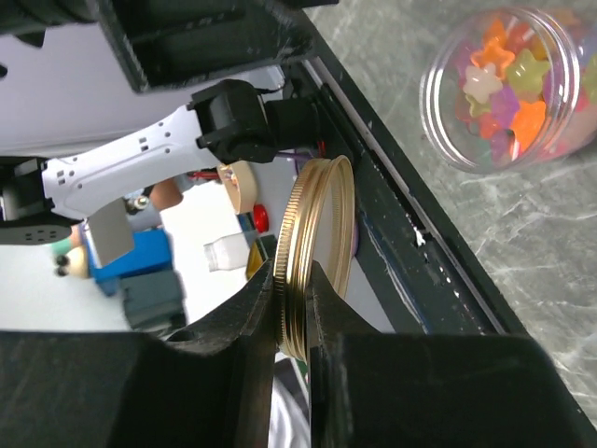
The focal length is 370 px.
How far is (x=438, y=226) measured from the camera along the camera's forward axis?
0.327m

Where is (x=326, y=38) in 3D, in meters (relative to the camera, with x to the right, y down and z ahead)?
(0.024, -0.215, 0.429)

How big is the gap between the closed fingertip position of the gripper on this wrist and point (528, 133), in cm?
14.3

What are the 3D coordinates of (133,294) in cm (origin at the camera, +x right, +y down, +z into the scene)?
(-105.0, 44.3, 223.3)

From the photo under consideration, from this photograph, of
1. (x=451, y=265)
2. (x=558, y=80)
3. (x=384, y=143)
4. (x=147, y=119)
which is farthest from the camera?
(x=147, y=119)

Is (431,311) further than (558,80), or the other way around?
(431,311)

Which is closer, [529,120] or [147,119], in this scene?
[529,120]

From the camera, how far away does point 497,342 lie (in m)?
0.033

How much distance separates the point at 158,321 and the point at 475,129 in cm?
248.3

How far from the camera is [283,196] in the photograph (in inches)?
25.71

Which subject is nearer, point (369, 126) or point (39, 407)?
point (39, 407)

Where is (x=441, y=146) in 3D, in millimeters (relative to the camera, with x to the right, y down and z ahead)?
(86, -48, 232)

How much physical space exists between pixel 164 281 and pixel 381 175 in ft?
7.336

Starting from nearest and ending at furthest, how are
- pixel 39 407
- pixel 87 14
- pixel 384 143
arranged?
pixel 39 407 < pixel 87 14 < pixel 384 143

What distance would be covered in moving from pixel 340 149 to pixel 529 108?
26.0 cm

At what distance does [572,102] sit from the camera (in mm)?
164

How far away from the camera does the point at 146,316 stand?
223.0 centimetres

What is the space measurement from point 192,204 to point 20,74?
1494 millimetres

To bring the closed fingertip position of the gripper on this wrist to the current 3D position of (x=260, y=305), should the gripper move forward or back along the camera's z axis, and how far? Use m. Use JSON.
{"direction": "back", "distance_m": 0.054}

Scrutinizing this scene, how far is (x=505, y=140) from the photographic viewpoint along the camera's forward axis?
0.201m

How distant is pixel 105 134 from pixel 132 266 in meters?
1.875

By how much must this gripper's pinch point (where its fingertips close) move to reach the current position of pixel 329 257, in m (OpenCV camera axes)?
(0.017, -0.001, 0.032)

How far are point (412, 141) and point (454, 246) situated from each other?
0.330ft

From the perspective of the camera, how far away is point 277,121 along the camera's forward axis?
432 millimetres

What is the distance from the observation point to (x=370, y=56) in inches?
14.17

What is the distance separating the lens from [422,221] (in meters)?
0.348

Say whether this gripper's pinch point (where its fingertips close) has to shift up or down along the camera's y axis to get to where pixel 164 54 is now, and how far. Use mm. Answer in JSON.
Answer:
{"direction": "up", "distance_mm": 96}
